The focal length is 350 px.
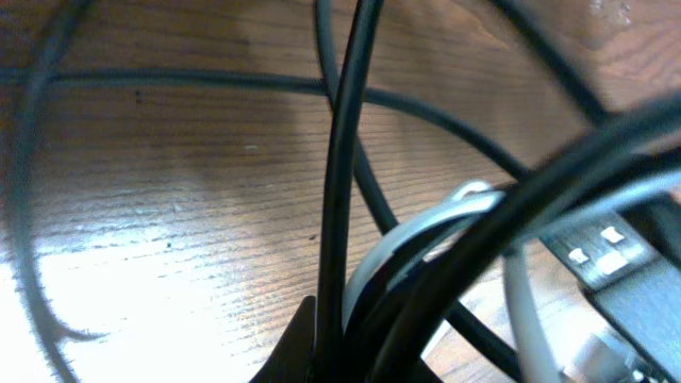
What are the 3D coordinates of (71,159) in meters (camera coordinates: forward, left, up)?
(0.096, 0.076, 0.009)

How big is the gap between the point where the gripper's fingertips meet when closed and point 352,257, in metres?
0.077

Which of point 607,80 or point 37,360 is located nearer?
point 37,360

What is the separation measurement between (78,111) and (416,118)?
5.35 inches

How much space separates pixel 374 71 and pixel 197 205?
90mm

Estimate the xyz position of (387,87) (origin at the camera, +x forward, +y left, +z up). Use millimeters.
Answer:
(157, -20, 48)

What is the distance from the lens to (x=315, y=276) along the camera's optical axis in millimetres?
162

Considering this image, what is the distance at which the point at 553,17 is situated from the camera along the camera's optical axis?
223 millimetres

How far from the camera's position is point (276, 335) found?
158 mm

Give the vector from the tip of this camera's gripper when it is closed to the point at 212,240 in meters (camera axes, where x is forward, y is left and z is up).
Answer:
(0.032, 0.047, 0.016)

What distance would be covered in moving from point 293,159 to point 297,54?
0.128 ft

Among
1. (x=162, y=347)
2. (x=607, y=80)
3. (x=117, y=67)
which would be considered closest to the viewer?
(x=117, y=67)

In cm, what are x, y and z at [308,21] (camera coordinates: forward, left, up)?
(12.6, 1.3, 6.2)

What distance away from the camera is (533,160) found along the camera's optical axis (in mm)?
260

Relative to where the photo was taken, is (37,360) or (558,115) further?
(558,115)

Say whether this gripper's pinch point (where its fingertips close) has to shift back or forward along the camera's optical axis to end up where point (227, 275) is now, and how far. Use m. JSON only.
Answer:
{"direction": "forward", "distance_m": 0.039}

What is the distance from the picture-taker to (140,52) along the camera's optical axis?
9.9 cm

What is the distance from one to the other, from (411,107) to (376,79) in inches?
1.06

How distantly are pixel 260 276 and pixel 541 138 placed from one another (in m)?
0.229

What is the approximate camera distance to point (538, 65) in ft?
0.751

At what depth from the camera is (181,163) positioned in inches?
4.47

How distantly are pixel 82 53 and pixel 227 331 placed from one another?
0.109 metres

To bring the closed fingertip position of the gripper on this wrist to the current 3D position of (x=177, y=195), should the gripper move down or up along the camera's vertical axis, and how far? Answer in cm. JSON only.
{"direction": "up", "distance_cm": 3.3}

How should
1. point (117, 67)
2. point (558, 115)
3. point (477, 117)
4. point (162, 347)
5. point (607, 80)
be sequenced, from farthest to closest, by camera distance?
1. point (607, 80)
2. point (558, 115)
3. point (477, 117)
4. point (162, 347)
5. point (117, 67)

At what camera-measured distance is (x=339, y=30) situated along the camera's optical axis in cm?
13.4

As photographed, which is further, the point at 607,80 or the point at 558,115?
the point at 607,80

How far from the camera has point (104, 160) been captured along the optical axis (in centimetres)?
10.0
